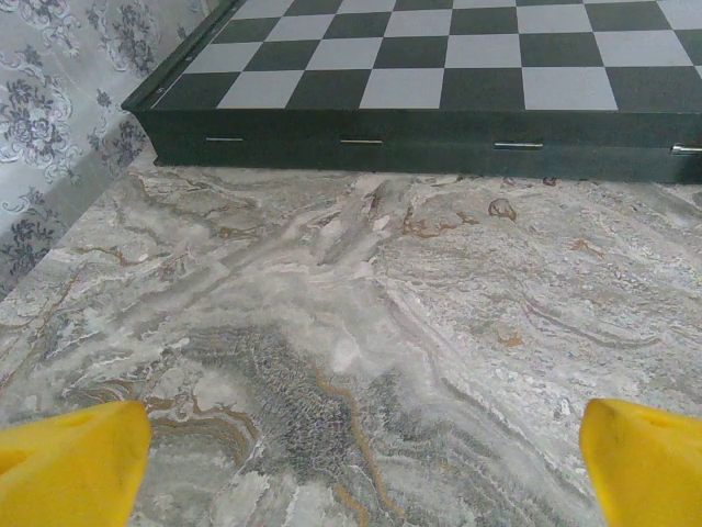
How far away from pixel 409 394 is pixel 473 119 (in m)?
0.13

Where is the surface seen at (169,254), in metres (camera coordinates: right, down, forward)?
(-0.097, -0.005, 0.222)

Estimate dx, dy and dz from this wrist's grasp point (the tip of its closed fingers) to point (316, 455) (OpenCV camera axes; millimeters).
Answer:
(-15, 32, 58)

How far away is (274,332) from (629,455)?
0.449 feet

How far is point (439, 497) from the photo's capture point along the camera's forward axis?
0.14 metres

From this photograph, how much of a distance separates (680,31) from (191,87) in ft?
0.90

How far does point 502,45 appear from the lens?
241mm

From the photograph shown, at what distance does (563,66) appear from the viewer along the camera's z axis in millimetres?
220

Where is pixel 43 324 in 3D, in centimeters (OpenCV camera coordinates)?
(-14.9, 2.9, 20.2)

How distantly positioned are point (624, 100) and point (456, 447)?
0.17 m

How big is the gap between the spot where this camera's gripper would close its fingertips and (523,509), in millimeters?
77

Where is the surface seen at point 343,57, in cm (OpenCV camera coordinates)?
(-0.7, -12.2, 25.4)

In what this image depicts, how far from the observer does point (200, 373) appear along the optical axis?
17.6cm

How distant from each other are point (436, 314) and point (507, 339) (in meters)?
0.03

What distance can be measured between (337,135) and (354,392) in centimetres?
13.3

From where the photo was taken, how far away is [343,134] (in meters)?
0.23

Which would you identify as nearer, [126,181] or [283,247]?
[283,247]

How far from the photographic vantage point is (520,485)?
137 mm

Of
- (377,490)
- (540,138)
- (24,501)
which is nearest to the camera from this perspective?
(24,501)

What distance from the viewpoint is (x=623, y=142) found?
199 millimetres

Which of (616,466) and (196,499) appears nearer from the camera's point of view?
(616,466)

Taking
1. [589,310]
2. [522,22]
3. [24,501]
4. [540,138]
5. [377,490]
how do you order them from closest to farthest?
[24,501] → [377,490] → [589,310] → [540,138] → [522,22]

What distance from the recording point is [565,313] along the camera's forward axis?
17.4 centimetres

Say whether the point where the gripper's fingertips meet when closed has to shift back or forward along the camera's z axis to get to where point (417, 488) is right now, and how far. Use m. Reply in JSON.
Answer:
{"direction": "forward", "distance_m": 0.047}

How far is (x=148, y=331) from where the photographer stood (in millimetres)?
193

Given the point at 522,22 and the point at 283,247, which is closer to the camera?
the point at 283,247

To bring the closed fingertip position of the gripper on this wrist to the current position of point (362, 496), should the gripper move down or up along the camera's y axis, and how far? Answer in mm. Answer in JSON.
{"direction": "down", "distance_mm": 41}
